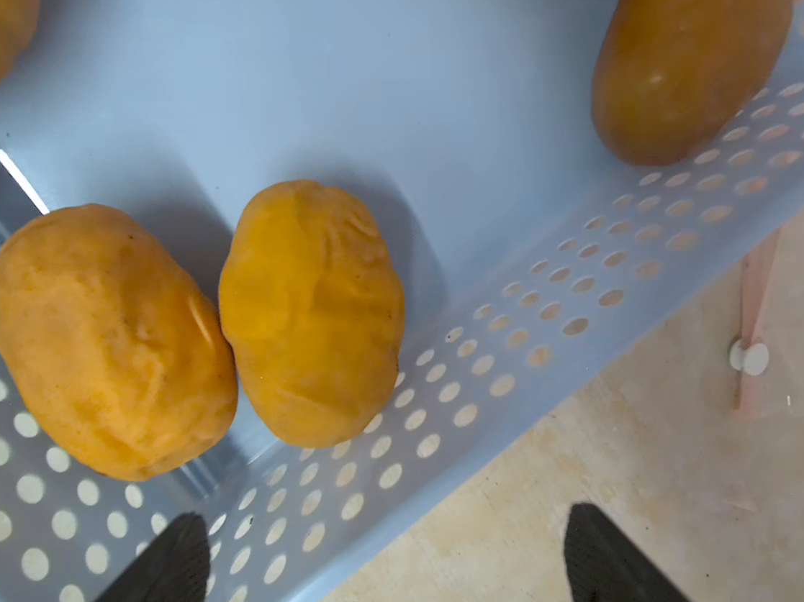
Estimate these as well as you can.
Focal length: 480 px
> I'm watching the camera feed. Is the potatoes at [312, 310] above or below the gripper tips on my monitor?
Above.
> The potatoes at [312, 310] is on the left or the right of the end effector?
Left.
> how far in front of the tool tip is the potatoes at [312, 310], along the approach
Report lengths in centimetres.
About 6.8 cm.
